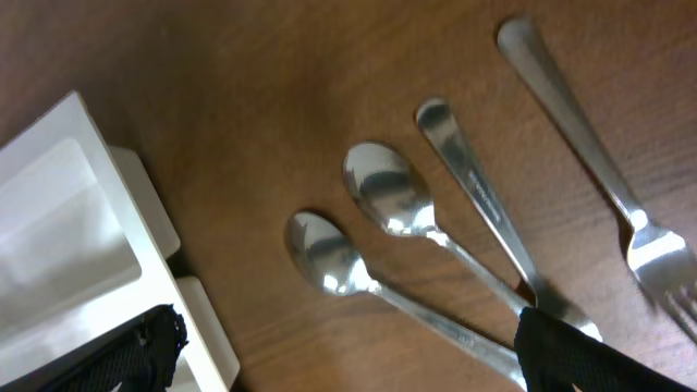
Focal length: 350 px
Camera-to-point (64,278) range (cm)? Digits only. 30.3
Quick one: depth of point (205,149) (cm)? Digits only. 24.7
Tell me the distance from the viewpoint to point (491,120). (in cm) Digits only. 19.3
Please give distance of point (205,149) from point (515,309). (in cm) Digits only. 22.5
camera to point (610,301) distance pls
(in cm) Digits only. 19.1
Quick sanity check: point (577,123) more than 11 cm out from the camera? True or false? True
